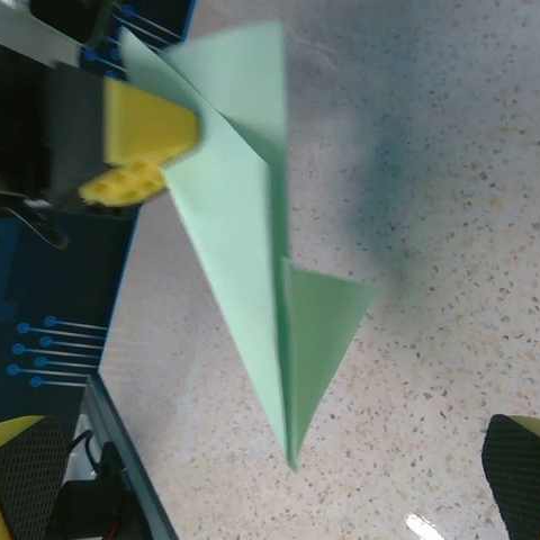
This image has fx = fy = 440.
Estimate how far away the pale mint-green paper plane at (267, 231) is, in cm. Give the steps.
Actual size ≈ 16.4 cm
Endpoints: (200, 39), (324, 391)
Size in pixels = sqrt((324 - 200)^2 + (391 - 39)^2) = 373 px
Distance from the camera = focal length * actual size / size in pixels = 440 * 16.4 / 373 = 19.3 cm
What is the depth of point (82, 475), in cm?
71.3
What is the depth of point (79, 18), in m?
0.216
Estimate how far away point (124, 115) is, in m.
0.176
